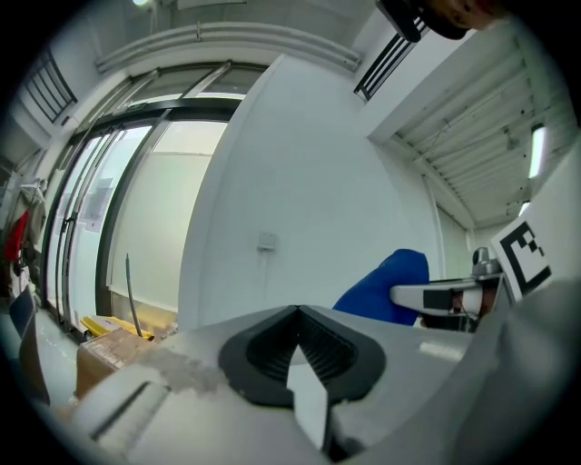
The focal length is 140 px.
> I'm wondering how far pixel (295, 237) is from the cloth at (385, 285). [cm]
~54 centimetres.
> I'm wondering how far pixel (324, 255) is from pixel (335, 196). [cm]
~37 centimetres.
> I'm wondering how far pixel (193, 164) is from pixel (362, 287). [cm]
~133 centimetres.
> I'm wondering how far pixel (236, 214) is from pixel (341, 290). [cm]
~66 centimetres.
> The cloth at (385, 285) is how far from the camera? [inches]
~6 inches.
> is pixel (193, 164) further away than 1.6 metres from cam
No.
